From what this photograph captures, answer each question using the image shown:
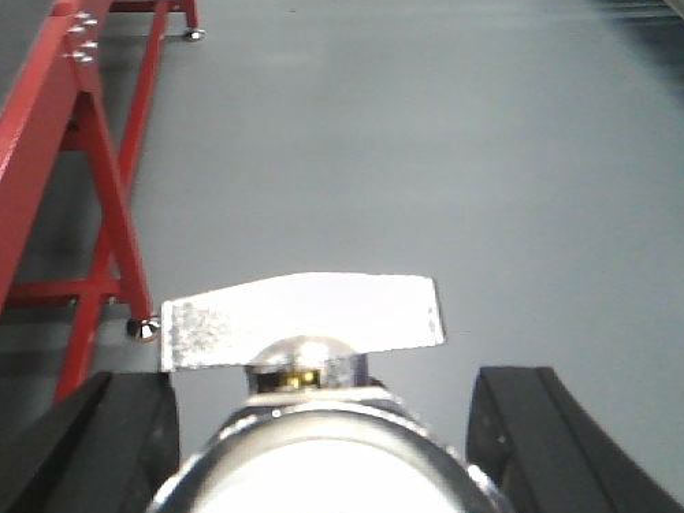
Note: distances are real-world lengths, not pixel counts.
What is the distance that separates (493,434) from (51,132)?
85.1cm

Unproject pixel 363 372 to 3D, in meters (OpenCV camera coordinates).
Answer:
(0.006, 0.032, 0.188)

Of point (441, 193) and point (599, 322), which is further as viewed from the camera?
point (441, 193)

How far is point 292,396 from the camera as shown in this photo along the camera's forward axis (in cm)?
12.9

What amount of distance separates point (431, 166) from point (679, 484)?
96.0 cm

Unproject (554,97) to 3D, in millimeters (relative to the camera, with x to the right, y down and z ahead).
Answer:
(670, -502, 2151)

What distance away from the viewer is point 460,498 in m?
0.096

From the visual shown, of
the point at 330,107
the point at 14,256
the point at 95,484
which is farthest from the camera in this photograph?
the point at 330,107

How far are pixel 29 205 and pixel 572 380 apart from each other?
112.2 cm

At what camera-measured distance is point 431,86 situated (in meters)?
2.156

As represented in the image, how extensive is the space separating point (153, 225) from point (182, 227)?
2.88 inches

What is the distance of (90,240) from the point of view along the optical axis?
163.5cm

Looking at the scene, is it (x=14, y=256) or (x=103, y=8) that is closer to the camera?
(x=14, y=256)

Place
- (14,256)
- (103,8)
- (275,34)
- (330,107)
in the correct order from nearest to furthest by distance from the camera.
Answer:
(14,256)
(103,8)
(330,107)
(275,34)

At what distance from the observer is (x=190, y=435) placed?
1.293 metres

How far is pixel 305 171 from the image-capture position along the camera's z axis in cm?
184.6

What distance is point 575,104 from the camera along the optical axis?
7.004 feet

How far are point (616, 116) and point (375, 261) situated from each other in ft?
3.257

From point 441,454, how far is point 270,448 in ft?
0.086

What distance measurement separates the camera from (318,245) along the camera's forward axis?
65.68 inches

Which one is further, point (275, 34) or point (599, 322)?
point (275, 34)

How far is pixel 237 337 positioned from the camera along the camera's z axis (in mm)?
175

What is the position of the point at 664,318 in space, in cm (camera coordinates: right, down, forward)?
(73.0, 13.8, 159.5)
